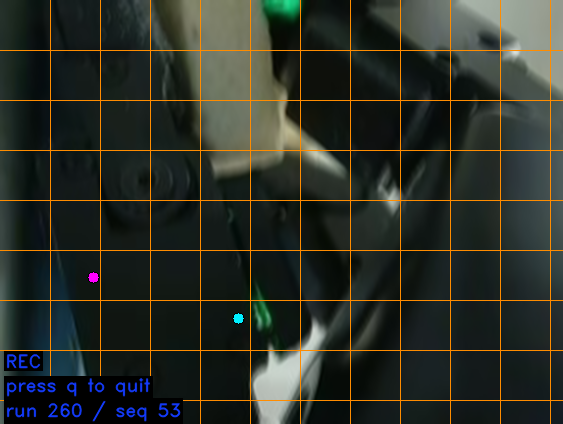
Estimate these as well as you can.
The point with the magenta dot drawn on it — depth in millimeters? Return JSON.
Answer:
{"result_mm": 75}
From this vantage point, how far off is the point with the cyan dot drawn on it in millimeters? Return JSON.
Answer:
{"result_mm": 76}
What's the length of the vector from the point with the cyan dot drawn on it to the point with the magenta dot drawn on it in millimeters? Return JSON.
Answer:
{"result_mm": 20}
